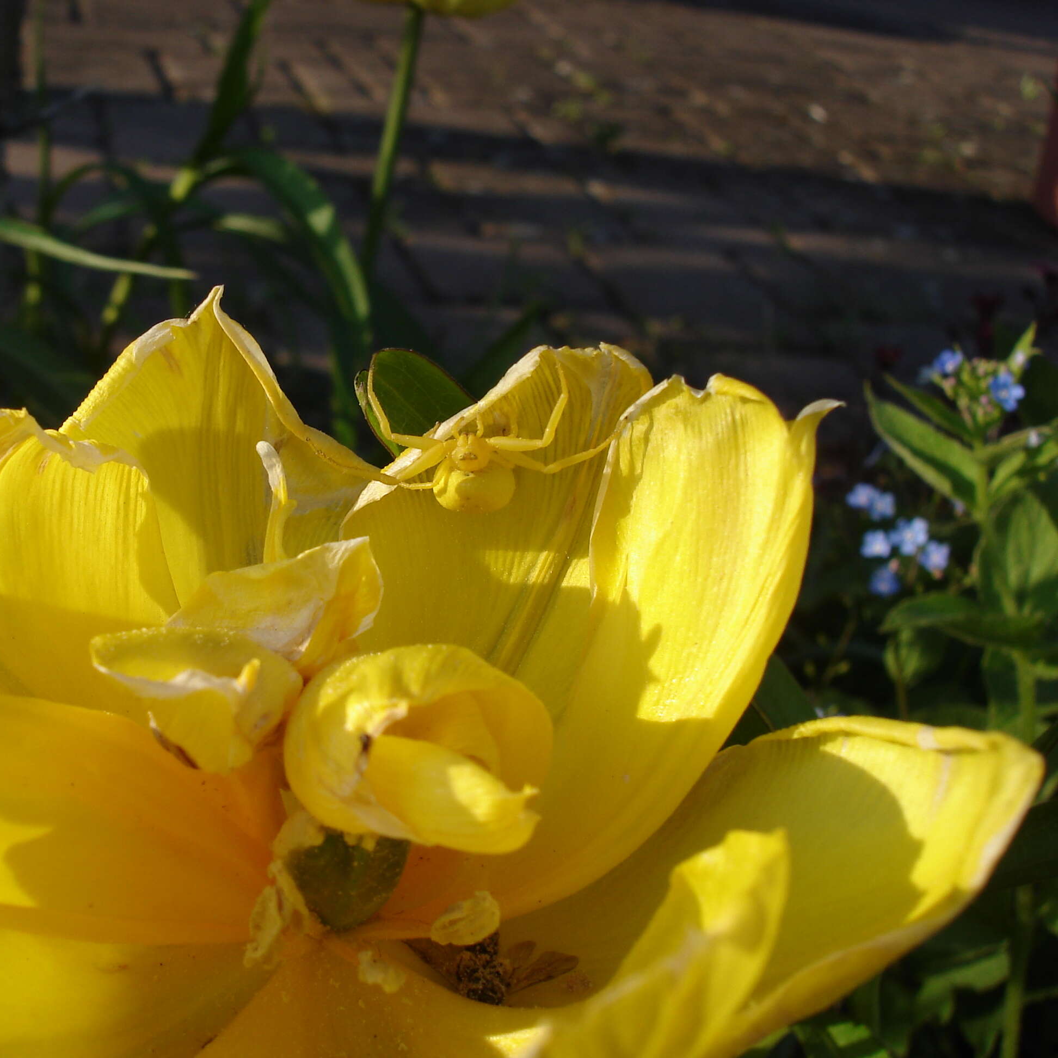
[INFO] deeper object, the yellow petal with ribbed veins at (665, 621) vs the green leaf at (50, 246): The green leaf.
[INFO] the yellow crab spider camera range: 0.204m.
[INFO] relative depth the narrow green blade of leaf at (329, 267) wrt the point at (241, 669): 0.239m.
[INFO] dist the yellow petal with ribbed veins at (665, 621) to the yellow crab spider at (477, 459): 0.026m.
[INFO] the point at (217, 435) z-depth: 0.214m.
